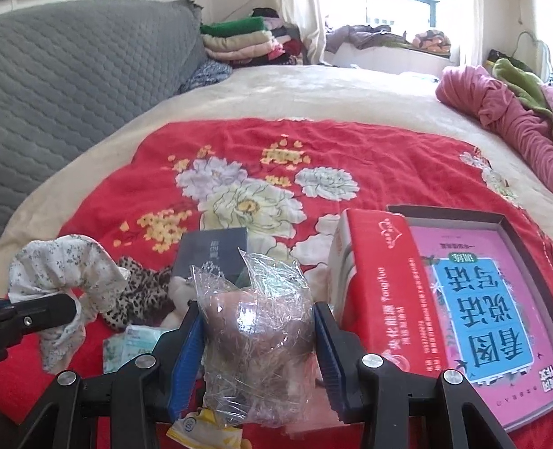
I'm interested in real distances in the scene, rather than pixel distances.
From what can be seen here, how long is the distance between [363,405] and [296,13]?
9.325 feet

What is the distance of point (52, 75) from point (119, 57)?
0.36 meters

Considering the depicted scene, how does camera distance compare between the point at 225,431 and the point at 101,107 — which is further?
the point at 101,107

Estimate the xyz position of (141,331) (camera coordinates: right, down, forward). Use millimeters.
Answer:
(-109, 86, 192)

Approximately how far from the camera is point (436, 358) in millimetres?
146

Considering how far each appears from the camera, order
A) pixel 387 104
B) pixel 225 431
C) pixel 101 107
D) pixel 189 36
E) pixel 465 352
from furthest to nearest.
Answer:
pixel 189 36 > pixel 387 104 > pixel 101 107 > pixel 465 352 > pixel 225 431

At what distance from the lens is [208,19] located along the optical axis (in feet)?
6.71

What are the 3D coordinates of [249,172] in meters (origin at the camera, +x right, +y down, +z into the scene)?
(-0.049, -0.095, 0.499)

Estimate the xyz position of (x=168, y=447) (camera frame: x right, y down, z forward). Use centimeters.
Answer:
(-9.0, 18.9, 16.4)

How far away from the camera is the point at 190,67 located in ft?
4.48

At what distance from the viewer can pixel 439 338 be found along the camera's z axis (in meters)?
0.16

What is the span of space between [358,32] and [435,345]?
3021 millimetres

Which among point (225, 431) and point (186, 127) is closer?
point (225, 431)

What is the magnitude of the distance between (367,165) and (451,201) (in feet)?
0.58

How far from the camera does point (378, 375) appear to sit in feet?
0.22

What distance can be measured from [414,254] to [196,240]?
0.21m

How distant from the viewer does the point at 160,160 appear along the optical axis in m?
0.56

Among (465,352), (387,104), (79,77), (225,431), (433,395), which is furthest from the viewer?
(387,104)

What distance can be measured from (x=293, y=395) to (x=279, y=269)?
0.06 m

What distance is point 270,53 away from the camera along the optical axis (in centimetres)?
163.8

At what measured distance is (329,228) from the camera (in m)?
0.37

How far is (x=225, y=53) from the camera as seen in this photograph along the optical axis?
63.53 inches

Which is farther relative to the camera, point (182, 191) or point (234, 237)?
point (182, 191)
